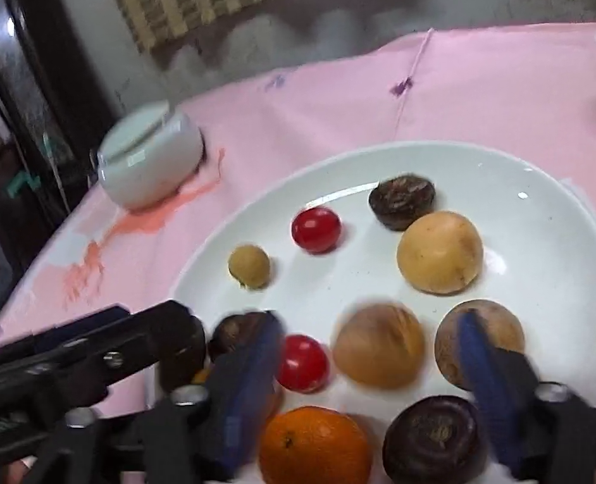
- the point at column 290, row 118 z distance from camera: 40.0 cm
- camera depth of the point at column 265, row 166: 36.4 cm
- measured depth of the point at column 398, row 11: 78.0 cm
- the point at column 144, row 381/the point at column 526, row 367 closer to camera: The point at column 526, row 367
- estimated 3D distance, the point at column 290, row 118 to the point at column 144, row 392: 29.9 cm
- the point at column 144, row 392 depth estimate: 24.0 cm
